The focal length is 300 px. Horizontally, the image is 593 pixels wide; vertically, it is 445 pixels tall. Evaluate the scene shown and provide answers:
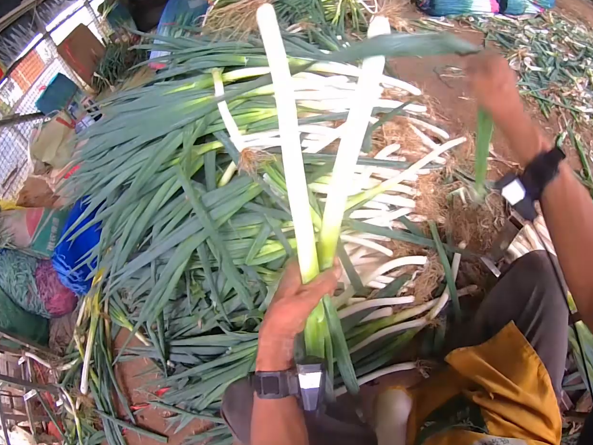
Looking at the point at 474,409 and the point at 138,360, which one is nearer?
the point at 474,409

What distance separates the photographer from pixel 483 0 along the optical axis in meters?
1.389

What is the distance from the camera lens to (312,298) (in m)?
0.336

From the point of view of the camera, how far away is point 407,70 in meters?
1.297

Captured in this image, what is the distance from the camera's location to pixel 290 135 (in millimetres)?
304

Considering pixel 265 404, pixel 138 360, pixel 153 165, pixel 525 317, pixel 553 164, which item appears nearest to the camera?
pixel 553 164

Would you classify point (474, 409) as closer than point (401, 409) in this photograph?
Yes

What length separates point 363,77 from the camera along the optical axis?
0.688 meters

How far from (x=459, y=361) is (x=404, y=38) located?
1.573ft

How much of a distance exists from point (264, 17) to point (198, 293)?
27.80 inches

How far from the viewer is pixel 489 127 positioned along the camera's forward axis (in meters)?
0.373

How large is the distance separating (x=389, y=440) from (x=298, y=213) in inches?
14.59

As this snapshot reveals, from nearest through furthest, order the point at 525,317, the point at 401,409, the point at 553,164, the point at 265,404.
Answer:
the point at 553,164 < the point at 265,404 < the point at 525,317 < the point at 401,409

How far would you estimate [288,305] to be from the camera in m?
0.331

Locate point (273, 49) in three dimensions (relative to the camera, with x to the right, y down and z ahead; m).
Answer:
(-0.029, -0.182, 0.272)

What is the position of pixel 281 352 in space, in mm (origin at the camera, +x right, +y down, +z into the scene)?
(-22, 159, 340)

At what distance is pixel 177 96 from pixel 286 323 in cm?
64.3

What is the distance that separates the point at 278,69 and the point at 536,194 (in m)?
0.334

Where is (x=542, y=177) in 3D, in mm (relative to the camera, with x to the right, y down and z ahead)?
(284, -54, 252)

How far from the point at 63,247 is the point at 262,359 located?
3.814ft

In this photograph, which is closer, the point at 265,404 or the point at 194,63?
the point at 265,404

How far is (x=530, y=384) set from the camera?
0.944 ft

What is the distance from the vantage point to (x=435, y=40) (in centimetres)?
27.5
